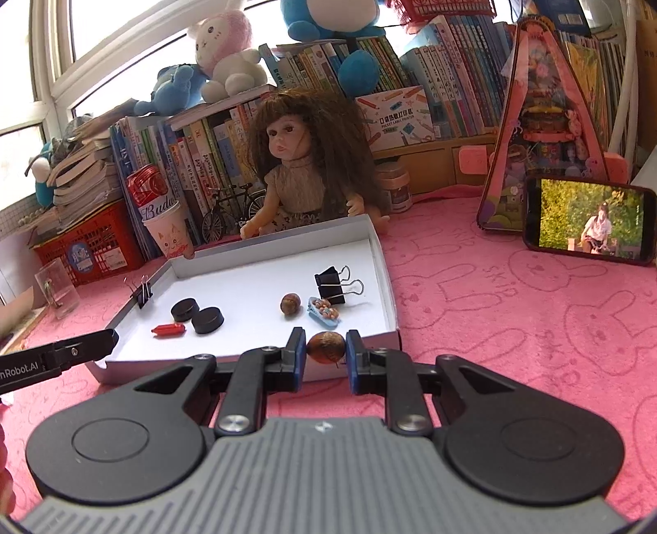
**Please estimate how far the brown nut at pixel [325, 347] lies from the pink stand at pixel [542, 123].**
roughly 32.4 cm

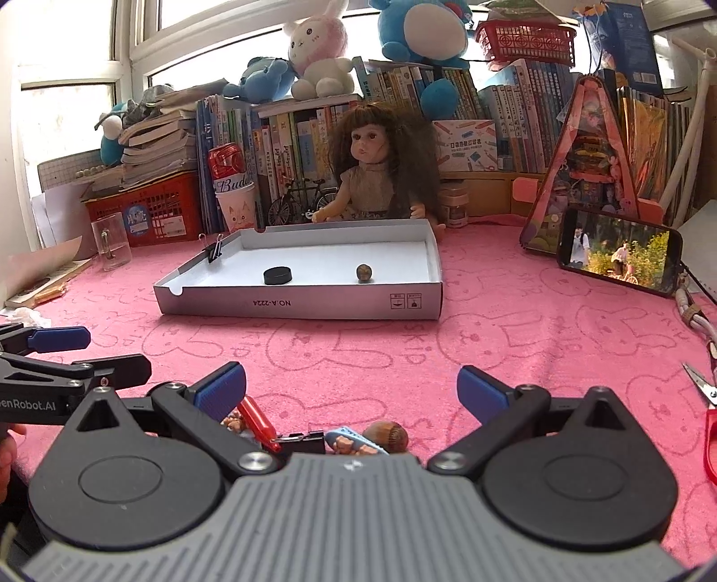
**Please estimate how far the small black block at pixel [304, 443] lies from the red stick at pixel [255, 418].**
roughly 2.9 cm

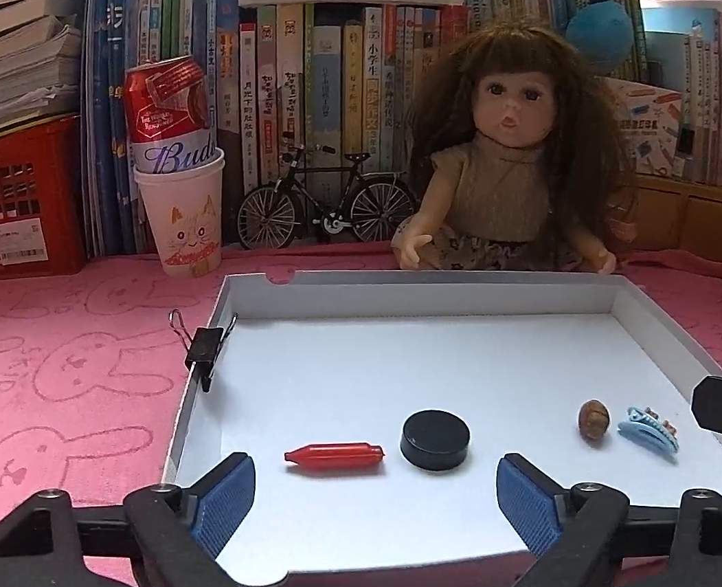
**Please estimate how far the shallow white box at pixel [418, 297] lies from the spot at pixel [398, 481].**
roughly 15.9 cm

